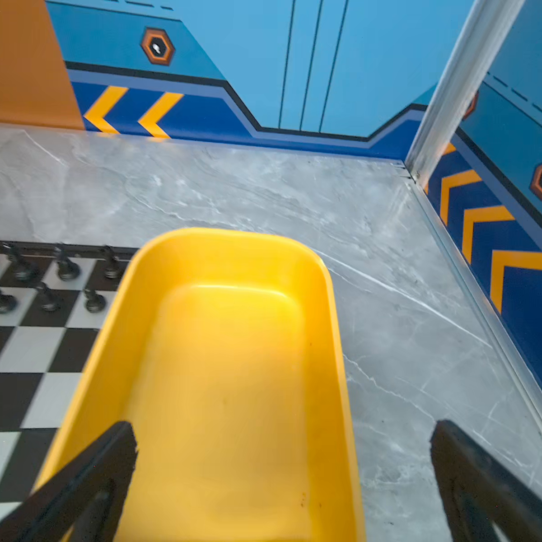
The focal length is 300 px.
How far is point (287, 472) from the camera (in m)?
0.218
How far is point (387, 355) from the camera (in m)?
0.293
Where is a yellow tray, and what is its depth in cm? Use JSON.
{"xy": [215, 364], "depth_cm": 25.9}
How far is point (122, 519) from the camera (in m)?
0.188
